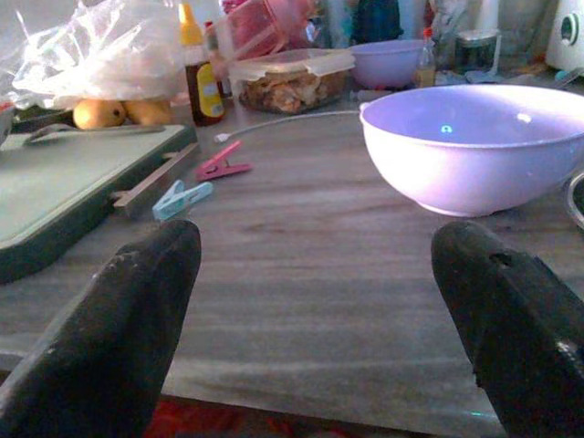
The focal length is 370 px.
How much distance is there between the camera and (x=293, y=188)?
0.294 m

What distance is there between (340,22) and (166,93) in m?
0.358

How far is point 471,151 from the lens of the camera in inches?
6.97

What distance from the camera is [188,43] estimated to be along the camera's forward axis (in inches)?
18.32

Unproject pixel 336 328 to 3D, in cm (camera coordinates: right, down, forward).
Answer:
(2.0, 5.0, 16.5)

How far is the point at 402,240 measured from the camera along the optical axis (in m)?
0.215

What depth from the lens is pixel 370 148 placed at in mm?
227

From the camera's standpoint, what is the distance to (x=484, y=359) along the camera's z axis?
7.6 centimetres

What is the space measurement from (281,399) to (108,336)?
0.338ft

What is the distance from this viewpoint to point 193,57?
473 mm

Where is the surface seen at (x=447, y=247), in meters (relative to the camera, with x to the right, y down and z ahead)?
(0.038, 0.008, 0.090)

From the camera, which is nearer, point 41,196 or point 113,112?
point 41,196

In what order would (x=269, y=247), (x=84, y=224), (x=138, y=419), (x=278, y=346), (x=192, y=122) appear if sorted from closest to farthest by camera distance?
(x=138, y=419) → (x=278, y=346) → (x=269, y=247) → (x=84, y=224) → (x=192, y=122)

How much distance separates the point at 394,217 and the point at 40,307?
211 mm

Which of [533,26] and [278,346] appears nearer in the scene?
[278,346]

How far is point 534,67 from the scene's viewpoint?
567mm

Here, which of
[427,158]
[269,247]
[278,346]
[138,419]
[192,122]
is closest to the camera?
[138,419]

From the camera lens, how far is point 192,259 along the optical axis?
0.095m

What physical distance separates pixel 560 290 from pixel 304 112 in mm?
459

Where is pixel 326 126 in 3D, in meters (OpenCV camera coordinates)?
(0.039, -0.103, 0.428)

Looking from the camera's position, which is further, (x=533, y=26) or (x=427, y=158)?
(x=533, y=26)

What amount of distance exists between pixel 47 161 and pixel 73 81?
0.424 feet

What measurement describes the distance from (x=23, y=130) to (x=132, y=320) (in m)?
0.598
